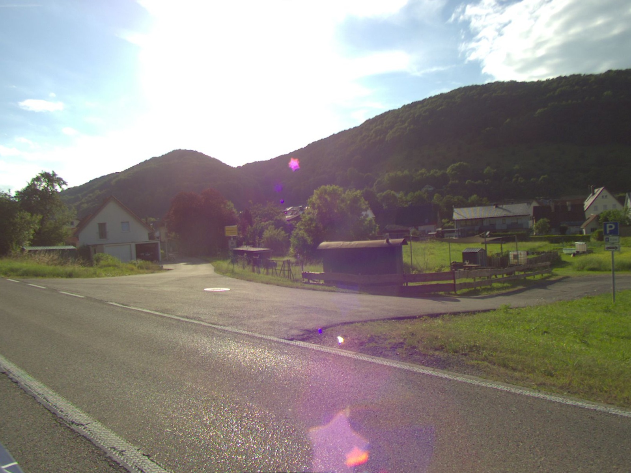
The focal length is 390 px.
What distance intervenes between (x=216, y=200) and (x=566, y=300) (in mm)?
49142

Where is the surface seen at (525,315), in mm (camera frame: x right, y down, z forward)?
(4845, 1772, 9479)

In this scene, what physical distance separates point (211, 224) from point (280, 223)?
2021 cm

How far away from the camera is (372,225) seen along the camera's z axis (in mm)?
43457

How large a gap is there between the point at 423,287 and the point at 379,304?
29.4ft

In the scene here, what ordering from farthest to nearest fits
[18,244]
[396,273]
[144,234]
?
[144,234] > [18,244] > [396,273]

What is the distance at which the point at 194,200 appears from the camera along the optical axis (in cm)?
5807

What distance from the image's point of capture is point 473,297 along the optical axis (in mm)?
15642

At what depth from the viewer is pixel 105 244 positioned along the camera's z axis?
1927 inches

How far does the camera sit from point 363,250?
16984 millimetres

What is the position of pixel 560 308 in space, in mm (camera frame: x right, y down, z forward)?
(7007, 1995, 11800)

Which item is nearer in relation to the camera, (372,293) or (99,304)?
(99,304)

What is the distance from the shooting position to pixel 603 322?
8.99m

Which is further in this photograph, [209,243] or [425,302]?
[209,243]

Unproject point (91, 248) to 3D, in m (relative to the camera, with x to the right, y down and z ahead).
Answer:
(-25.30, 1.29, 42.84)

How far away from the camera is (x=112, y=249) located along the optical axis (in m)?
40.4

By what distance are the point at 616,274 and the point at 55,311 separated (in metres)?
32.7

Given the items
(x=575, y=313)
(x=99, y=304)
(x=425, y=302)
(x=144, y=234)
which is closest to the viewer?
(x=99, y=304)

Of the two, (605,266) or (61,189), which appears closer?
(605,266)

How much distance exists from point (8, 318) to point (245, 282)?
9951 mm

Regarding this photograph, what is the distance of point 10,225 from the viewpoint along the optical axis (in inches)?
1084

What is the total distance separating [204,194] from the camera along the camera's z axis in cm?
5639

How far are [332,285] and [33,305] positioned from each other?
11109mm
